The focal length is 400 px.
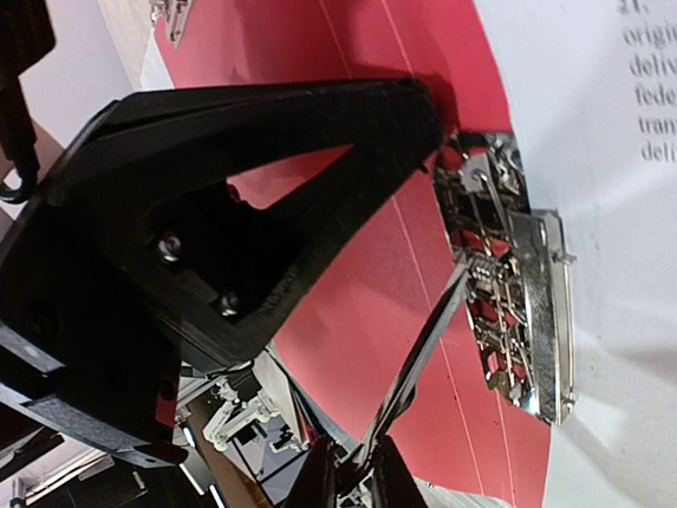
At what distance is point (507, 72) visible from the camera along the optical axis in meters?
0.064

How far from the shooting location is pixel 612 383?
0.079m

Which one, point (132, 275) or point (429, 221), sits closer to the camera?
point (132, 275)

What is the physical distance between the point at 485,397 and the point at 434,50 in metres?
0.117

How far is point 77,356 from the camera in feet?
0.217

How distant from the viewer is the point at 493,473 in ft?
0.555

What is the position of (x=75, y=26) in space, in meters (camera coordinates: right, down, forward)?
(-0.431, -0.365, 0.485)

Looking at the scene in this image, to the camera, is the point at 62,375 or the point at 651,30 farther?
the point at 62,375

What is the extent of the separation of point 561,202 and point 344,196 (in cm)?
4.7

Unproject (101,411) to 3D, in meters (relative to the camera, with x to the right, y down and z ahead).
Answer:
(-0.051, 0.034, 0.072)

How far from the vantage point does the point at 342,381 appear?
0.896 ft

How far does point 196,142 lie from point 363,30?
2.02 inches

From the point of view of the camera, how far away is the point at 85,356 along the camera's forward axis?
72 mm

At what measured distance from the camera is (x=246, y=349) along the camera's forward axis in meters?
0.103

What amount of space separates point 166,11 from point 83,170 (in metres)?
0.200

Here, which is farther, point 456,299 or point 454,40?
point 456,299

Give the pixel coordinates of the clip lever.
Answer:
(423,358)

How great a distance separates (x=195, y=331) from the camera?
9.4 cm
